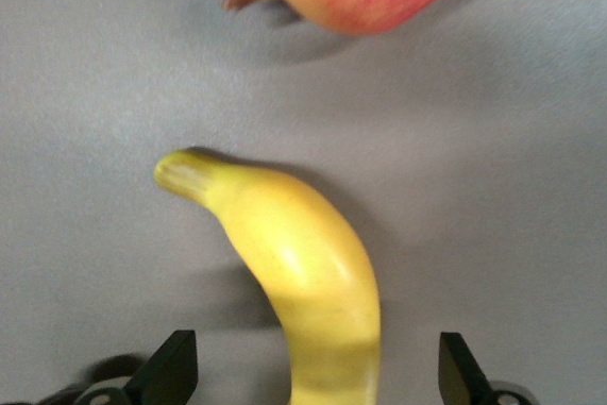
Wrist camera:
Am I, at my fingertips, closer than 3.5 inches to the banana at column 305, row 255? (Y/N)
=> Y
